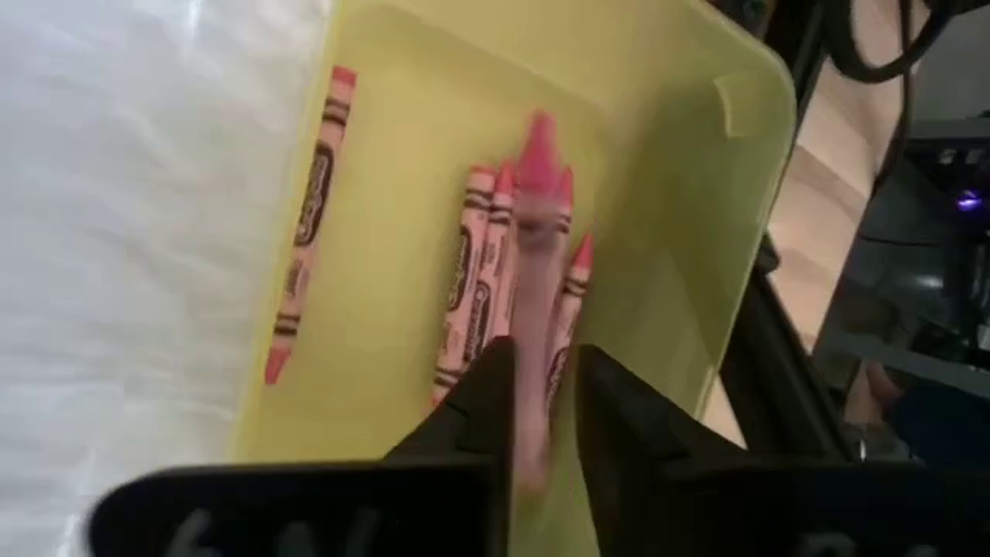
The off-center distance of the pink crayon at column 579, row 273 from the gripper centerline is 2 cm to the right.
Along where the gripper points, the separation between its tips and the pink crayon at column 579, row 273 is 9 cm.
